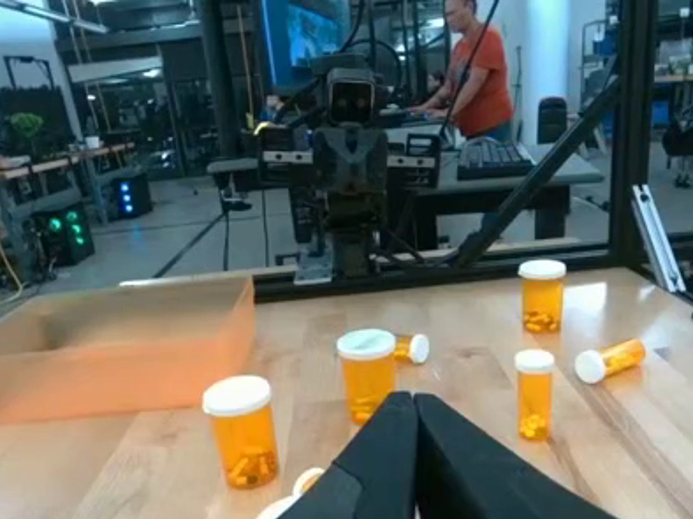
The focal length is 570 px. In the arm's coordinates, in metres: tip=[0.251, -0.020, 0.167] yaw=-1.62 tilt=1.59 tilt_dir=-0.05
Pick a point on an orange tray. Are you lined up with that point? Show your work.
Orange tray: at (118, 350)
Where the gripper would land if it went straight down: below the picture
Offset right in the picture ≈ -0.228 m
Offset up in the picture ≈ 0.349 m
Picture right, in the arm's axes = (cos(yaw), sin(yaw)) = (cos(-1.62), sin(-1.62)) = (-0.049, -0.999)
Picture up, in the arm's axes = (-sin(yaw), cos(yaw)) = (0.999, -0.049)
Move = offset right × picture right + offset up × picture up = -0.228 × (-0.049, -0.999) + 0.349 × (0.999, -0.049) = (0.360, 0.211) m
Target = tip + move = (0.251, -0.020) + (0.360, 0.211) = (0.611, 0.191) m
Length of the move = √(0.360² + 0.211²) = 0.417 m
Lined up (within 0.02 m)? 0.417 ≥ 0.02, so no
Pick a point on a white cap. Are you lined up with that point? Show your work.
White cap: at (240, 394)
Where the gripper would land if it went straight down: below the picture
Offset right in the picture ≈ -0.103 m
Offset up in the picture ≈ 0.242 m
Picture right, in the arm's axes = (cos(yaw), sin(yaw)) = (cos(-1.62), sin(-1.62)) = (-0.049, -0.999)
Picture up, in the arm's axes = (-sin(yaw), cos(yaw)) = (0.999, -0.049)
Move = offset right × picture right + offset up × picture up = -0.103 × (-0.049, -0.999) + 0.242 × (0.999, -0.049) = (0.247, 0.091) m
Target = tip + move = (0.251, -0.020) + (0.247, 0.091) = (0.498, 0.071) m
Length of the move = √(0.247² + 0.091²) = 0.263 m
Lined up (within 0.02 m)? 0.263 ≥ 0.02, so no
